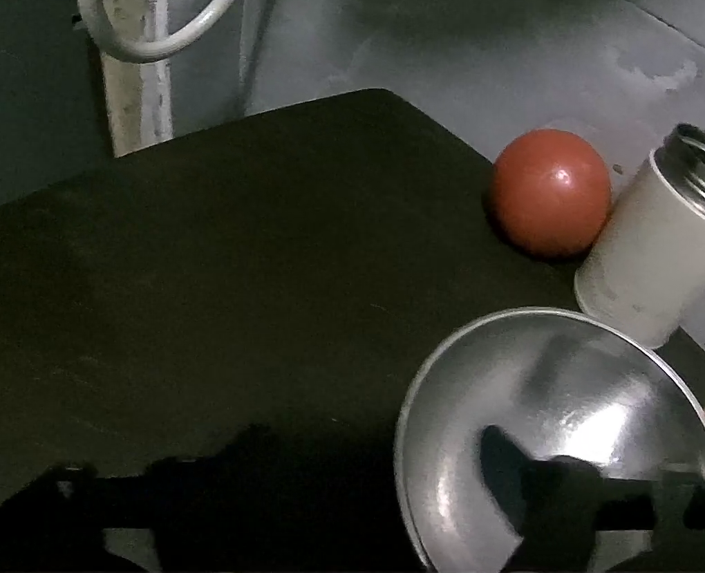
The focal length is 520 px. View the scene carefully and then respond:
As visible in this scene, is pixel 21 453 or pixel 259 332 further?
pixel 259 332

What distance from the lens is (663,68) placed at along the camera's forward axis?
8.69 inches

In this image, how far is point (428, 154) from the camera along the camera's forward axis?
1.095 ft

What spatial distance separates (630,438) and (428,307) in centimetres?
11.3

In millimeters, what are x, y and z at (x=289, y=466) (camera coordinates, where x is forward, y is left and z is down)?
(184, 24, 67)

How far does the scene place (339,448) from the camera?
0.192 m

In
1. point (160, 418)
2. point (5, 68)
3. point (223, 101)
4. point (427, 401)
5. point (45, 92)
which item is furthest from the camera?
point (45, 92)

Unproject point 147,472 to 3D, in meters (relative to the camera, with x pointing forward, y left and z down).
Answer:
(0.172, 0.077, 0.068)

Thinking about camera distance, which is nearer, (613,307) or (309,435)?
(309,435)

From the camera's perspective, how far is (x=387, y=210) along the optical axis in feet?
0.948

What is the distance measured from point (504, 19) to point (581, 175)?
125mm

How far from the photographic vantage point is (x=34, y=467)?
0.536ft

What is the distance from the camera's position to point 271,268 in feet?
0.811

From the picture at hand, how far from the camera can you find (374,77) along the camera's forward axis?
0.404 m

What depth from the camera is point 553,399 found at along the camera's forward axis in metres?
0.182

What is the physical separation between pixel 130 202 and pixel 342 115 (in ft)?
0.529

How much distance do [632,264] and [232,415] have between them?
0.193 meters

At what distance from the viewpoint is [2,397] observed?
0.179 metres

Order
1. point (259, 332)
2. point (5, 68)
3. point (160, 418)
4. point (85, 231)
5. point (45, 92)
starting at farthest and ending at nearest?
point (45, 92) → point (5, 68) → point (85, 231) → point (259, 332) → point (160, 418)

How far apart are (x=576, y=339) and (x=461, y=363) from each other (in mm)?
49

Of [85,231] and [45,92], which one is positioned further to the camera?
[45,92]

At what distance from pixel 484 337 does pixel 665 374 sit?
0.075 m

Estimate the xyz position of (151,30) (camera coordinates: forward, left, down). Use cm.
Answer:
(47.0, 21.4, -27.2)
